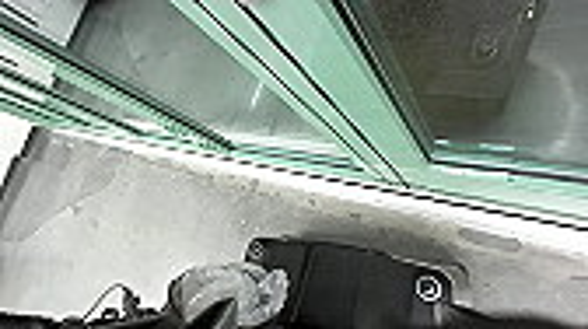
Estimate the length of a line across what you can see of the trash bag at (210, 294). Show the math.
Real span ≈ 26.9 cm
Edge pixels: (169, 294), (285, 294)
Apparent span = 285 - 169 = 116 px
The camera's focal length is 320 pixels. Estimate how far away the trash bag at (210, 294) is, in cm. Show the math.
Depth = focal length · real span / apparent span = 320 · 26.9 / 116 = 74.2 cm
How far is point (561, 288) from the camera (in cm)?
81.1
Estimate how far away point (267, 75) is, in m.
0.534
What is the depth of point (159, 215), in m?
1.781
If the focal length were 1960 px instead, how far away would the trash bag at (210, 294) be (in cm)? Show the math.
Depth = focal length · real span / apparent span = 1960 · 26.9 / 116 = 454.5 cm
